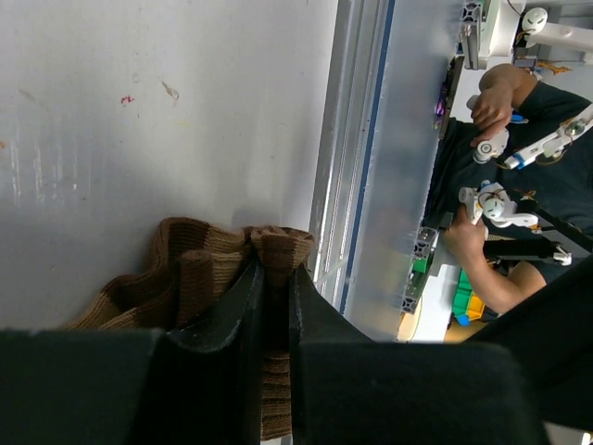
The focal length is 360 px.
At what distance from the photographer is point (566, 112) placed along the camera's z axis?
2.597 feet

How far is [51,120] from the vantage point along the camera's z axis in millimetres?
74

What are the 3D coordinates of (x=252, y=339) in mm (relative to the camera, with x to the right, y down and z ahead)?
(-8, 23, 72)

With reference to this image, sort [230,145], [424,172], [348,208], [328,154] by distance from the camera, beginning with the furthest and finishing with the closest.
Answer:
[424,172]
[348,208]
[328,154]
[230,145]

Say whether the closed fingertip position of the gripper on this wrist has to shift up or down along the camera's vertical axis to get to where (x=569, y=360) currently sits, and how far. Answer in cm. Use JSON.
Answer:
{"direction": "down", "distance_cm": 2.9}

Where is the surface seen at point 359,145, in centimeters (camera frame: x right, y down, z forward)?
(4.4, -5.6, 25.3)

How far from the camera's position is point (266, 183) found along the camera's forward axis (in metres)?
0.158

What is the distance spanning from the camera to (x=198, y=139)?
0.114 metres

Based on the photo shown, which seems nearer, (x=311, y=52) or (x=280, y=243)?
(x=280, y=243)

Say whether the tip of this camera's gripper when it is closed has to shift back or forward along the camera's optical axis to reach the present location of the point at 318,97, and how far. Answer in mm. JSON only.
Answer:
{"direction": "forward", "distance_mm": 35}

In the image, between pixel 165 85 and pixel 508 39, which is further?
pixel 508 39

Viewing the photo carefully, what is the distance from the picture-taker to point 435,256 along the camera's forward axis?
3.175ft

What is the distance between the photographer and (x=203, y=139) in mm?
116

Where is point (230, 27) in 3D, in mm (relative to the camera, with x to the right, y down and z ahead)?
(-21, -63, 115)

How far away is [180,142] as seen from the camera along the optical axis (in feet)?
0.351

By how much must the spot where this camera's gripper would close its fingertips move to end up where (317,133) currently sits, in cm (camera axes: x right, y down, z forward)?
(1.8, -6.6, 4.3)

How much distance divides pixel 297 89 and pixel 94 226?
4.32 inches

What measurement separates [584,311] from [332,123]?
0.144 meters

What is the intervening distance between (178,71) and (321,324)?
3.06 inches

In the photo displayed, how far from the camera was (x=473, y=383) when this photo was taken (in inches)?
1.21

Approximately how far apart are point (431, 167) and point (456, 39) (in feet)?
0.706

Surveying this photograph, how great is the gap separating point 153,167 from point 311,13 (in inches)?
4.26

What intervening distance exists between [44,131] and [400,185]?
392 millimetres

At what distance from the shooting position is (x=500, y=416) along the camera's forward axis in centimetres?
3.0

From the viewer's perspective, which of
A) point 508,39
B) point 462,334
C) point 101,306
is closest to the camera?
point 101,306

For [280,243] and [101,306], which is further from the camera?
[280,243]

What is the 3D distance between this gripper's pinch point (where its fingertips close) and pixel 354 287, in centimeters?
18.7
